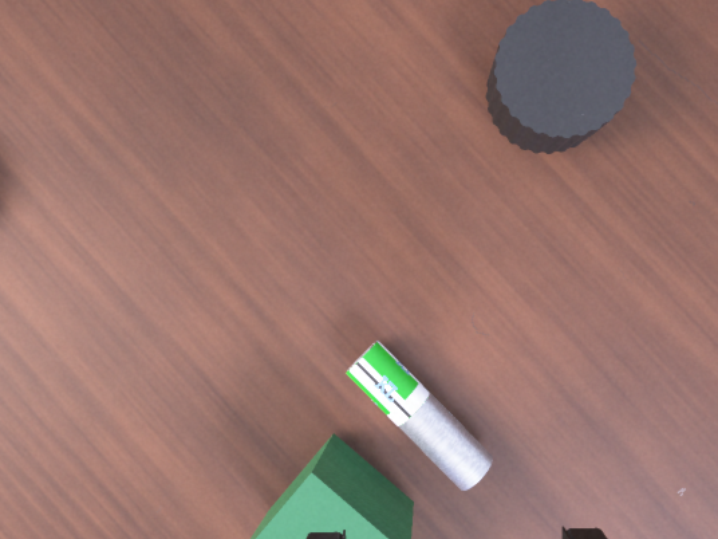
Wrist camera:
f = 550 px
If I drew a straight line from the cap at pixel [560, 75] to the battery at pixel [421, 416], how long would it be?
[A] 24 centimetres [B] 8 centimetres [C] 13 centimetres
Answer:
C
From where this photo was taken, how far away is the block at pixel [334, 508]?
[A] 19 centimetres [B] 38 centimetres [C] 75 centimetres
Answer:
A
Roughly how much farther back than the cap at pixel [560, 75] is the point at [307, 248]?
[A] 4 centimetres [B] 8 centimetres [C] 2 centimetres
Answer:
A
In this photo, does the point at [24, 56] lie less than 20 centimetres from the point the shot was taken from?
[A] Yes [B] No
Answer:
B
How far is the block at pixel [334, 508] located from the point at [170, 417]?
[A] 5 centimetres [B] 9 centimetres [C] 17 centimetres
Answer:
B
